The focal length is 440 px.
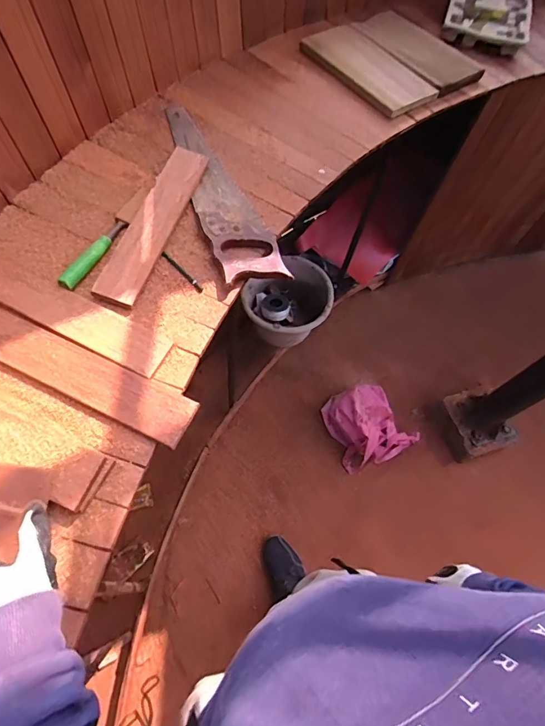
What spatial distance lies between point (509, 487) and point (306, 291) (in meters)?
0.858

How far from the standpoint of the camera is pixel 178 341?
2.022ft

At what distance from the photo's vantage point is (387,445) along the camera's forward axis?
52.44 inches

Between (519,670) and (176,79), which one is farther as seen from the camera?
(176,79)

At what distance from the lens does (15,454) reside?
0.500 meters

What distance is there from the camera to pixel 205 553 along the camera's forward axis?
1.268m

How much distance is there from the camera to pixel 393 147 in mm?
1277

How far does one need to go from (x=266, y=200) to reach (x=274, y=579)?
38.78 inches

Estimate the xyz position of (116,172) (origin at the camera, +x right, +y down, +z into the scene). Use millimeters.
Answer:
(-277, -340, 744)

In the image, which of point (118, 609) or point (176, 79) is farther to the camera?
point (118, 609)

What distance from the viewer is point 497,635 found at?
0.256 meters

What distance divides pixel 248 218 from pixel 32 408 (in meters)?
0.435

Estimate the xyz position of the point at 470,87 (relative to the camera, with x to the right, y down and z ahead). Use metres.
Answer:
(0.421, -0.592, 0.930)

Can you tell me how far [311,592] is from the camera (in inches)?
16.10

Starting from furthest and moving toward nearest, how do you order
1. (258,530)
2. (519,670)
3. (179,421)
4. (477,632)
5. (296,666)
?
(258,530) > (179,421) > (296,666) > (477,632) > (519,670)

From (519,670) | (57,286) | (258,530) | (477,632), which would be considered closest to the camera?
(519,670)

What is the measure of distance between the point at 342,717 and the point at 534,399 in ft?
4.185

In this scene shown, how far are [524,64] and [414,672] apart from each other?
124.9 cm

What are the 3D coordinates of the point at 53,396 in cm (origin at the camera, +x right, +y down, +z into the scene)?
(-28.7, 4.2, 56.0)

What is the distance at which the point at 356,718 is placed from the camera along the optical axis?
0.782 feet

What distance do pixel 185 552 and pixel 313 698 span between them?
1.070 meters

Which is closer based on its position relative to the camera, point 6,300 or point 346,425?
point 6,300

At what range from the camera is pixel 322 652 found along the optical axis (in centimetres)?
31.2
